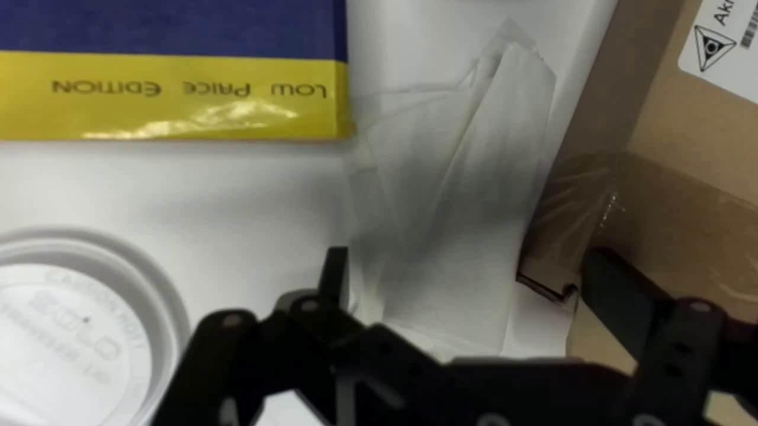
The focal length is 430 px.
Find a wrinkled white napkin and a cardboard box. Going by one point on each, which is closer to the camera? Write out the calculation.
Wrinkled white napkin: pixel (443, 158), depth ≈ 18.5 cm
Cardboard box: pixel (651, 196), depth ≈ 16.0 cm
Comparison: 16.0 < 18.5
Closer: cardboard box
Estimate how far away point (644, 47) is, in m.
0.160
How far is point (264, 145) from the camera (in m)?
0.172
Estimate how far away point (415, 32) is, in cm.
17.8
